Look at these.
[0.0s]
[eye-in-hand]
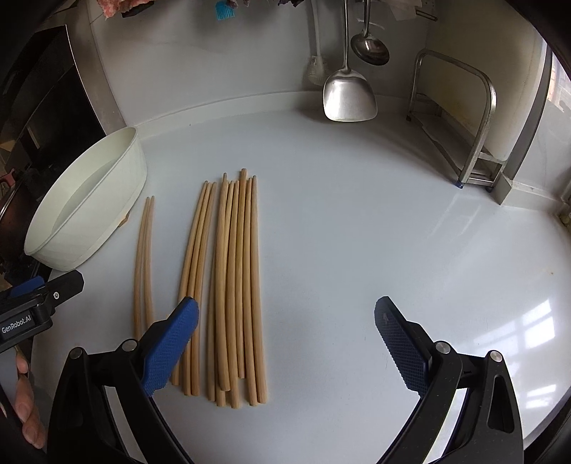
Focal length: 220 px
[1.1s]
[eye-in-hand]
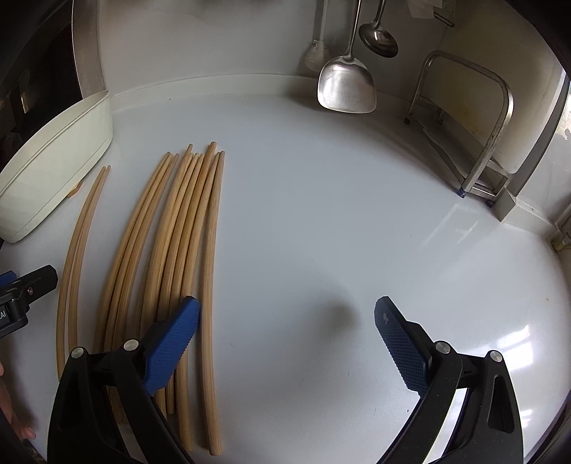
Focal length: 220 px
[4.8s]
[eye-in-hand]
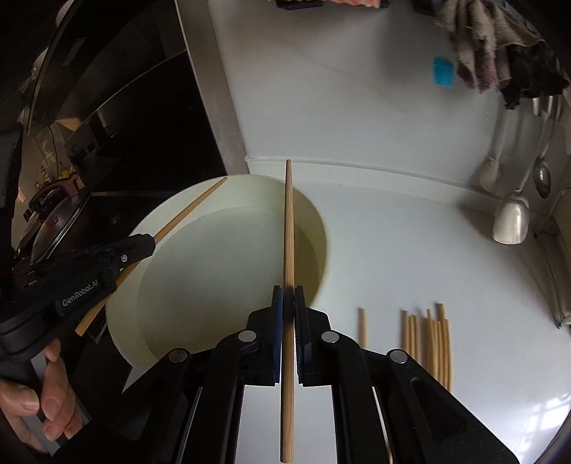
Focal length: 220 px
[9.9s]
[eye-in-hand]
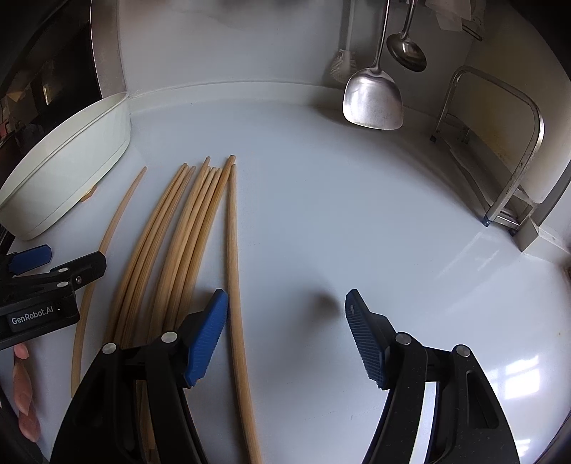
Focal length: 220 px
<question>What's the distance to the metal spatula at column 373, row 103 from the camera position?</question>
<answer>roughly 24.6 cm</answer>
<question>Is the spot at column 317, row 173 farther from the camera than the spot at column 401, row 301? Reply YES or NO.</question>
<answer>YES</answer>
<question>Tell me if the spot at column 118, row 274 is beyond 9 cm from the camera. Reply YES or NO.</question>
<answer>YES</answer>
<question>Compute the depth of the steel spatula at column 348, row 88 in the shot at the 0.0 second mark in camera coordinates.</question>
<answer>roughly 28.2 cm</answer>
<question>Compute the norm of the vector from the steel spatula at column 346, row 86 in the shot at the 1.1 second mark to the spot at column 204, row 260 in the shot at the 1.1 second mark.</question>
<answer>roughly 30.6 cm</answer>
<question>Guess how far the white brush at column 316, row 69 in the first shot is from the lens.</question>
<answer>roughly 30.8 cm</answer>
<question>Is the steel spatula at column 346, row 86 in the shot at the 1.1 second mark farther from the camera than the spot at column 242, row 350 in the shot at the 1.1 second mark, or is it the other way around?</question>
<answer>the steel spatula at column 346, row 86 in the shot at the 1.1 second mark</answer>
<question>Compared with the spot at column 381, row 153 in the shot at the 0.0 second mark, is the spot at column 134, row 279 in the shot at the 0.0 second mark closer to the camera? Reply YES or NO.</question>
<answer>YES</answer>
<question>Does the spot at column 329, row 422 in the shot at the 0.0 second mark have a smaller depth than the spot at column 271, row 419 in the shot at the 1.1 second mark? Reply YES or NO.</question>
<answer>NO</answer>
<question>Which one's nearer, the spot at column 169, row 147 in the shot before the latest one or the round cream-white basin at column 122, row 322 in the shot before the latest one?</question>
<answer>the round cream-white basin at column 122, row 322 in the shot before the latest one</answer>
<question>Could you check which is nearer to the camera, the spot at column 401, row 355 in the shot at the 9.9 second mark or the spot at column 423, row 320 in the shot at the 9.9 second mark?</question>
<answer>the spot at column 401, row 355 in the shot at the 9.9 second mark</answer>
